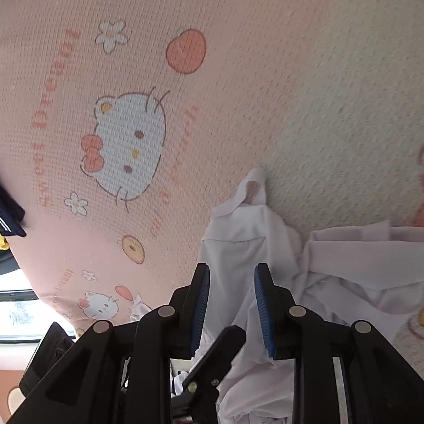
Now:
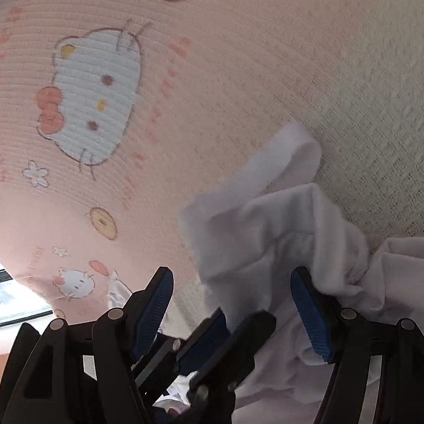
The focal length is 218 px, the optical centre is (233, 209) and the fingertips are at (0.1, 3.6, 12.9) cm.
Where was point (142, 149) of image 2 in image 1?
[167, 189]
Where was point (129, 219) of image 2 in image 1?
[156, 246]
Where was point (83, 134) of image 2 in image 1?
[120, 175]
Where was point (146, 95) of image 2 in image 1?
[169, 148]
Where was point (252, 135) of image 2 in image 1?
[237, 178]
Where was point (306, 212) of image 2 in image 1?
[262, 223]
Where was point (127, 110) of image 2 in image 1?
[156, 159]
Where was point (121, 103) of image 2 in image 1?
[151, 153]
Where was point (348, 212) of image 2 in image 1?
[290, 221]
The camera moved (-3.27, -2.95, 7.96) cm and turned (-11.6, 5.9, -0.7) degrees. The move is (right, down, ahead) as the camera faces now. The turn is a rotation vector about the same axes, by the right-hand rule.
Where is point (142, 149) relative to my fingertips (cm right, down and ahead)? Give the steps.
In image 1: (167, 189)
Lens distortion: too large to triangulate
Depth by eye ~ 24.6 cm
Right of the camera ~ -11.3 cm
Down from the camera ~ -7.4 cm
From the fingertips = (right, down, depth) - fingertips = (-11.3, -7.4, 24.6) - (0.1, 3.6, 12.9) = (-11.4, -11.0, 11.7) cm
If I closed now, would that point be between the fingertips? no
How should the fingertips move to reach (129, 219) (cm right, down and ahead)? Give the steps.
In image 1: (156, 246)
Lens distortion: too large to triangulate
Depth by eye ~ 31.0 cm
Right of the camera ~ -16.1 cm
Down from the camera ~ 1.7 cm
From the fingertips = (right, down, depth) - fingertips = (-16.1, 1.7, 31.0) - (0.1, 3.6, 12.9) = (-16.2, -1.9, 18.1) cm
If I closed now, would that point be between the fingertips? no
